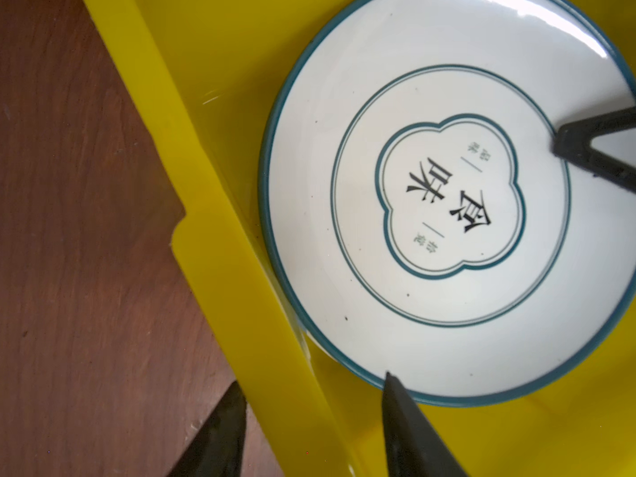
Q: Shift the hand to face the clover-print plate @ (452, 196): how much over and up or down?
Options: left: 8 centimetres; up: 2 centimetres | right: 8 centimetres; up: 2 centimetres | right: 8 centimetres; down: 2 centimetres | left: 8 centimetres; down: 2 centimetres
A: right: 8 centimetres; up: 2 centimetres
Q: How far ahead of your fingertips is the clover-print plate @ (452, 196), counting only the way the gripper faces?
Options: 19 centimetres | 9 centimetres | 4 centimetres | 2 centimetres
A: 9 centimetres
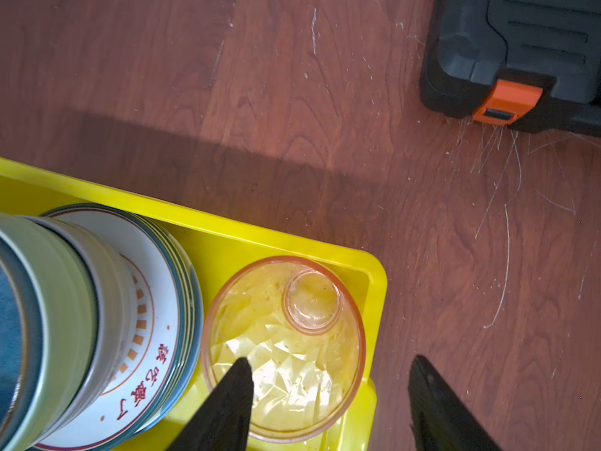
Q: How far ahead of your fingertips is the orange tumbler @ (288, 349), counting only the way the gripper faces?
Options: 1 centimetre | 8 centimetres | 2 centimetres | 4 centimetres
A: 4 centimetres
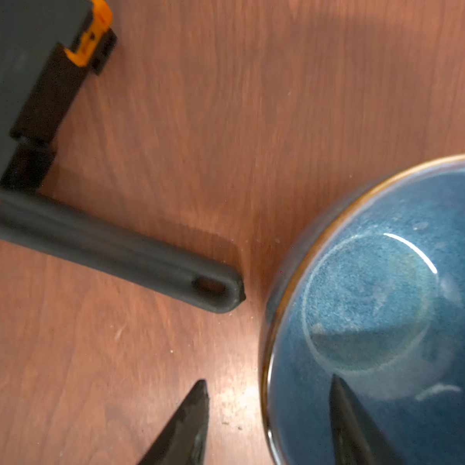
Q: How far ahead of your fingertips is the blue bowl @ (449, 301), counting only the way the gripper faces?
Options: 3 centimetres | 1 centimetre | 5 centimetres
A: 5 centimetres
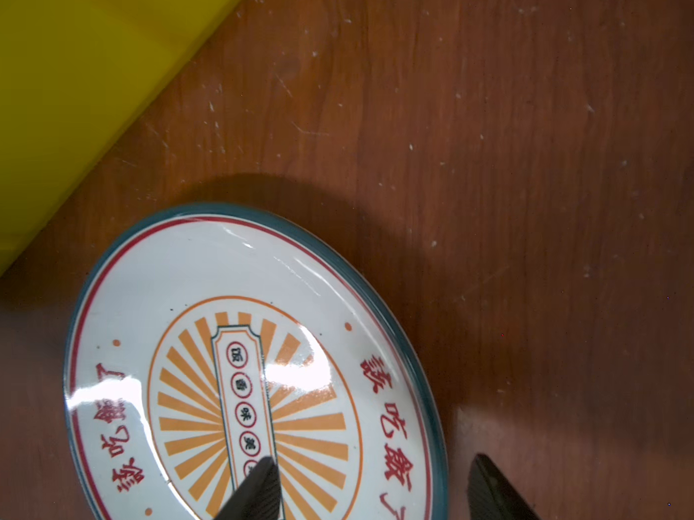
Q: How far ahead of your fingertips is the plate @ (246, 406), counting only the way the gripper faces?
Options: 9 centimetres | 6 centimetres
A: 6 centimetres
